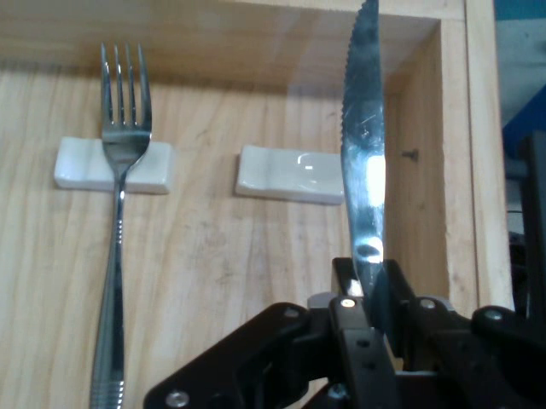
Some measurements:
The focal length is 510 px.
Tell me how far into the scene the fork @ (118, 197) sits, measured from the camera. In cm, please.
35.3
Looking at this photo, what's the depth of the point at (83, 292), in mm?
343
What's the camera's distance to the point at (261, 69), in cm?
38.5
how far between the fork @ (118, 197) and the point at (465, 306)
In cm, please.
22.9
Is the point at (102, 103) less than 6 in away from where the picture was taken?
no
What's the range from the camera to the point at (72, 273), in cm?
34.7
